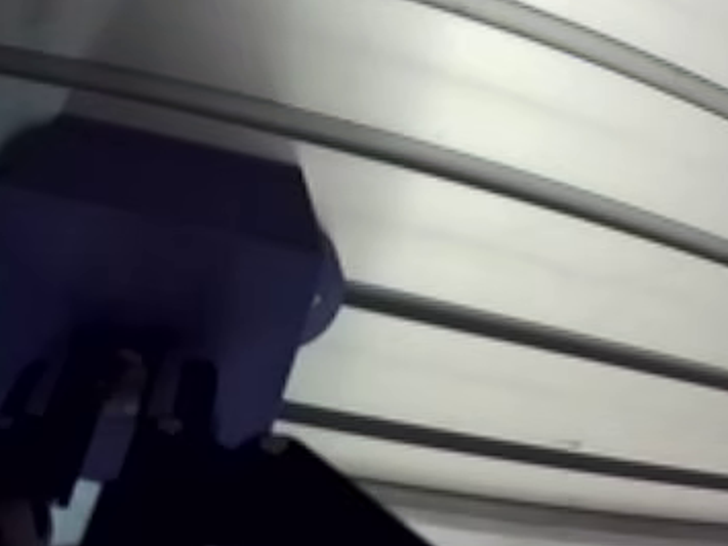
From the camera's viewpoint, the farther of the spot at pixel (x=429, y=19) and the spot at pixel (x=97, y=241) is the spot at pixel (x=429, y=19).
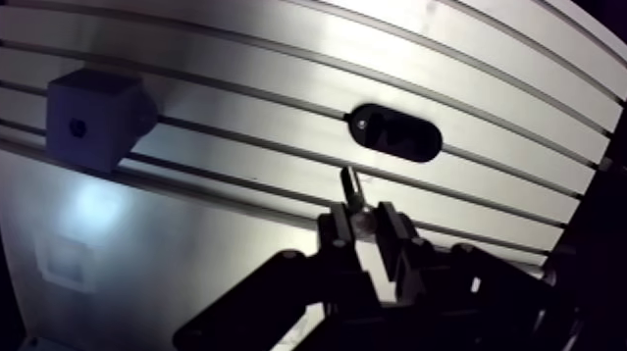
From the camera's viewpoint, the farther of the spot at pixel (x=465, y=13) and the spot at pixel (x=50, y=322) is the spot at pixel (x=50, y=322).
